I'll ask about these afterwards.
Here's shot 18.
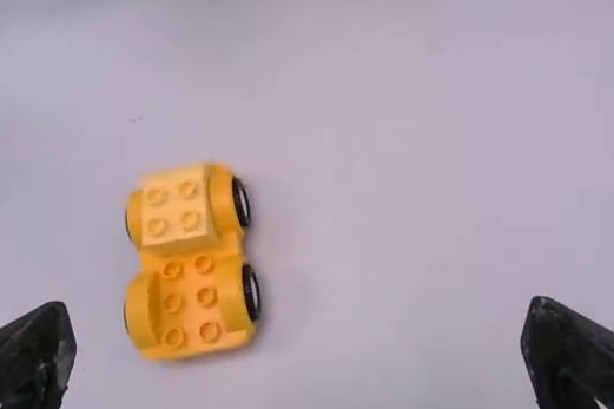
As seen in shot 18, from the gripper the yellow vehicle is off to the left.
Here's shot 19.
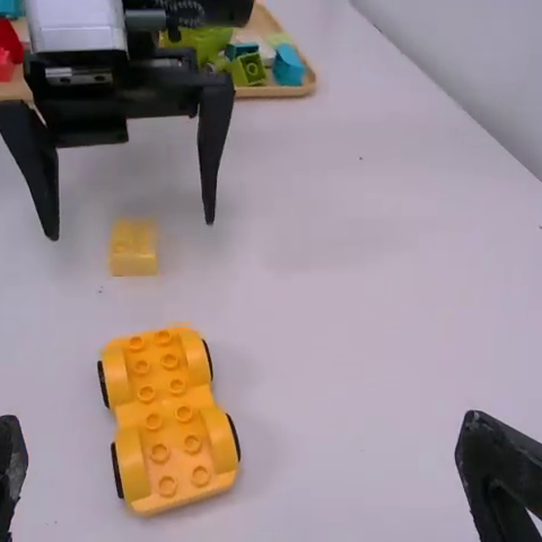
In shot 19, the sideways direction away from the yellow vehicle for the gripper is right.
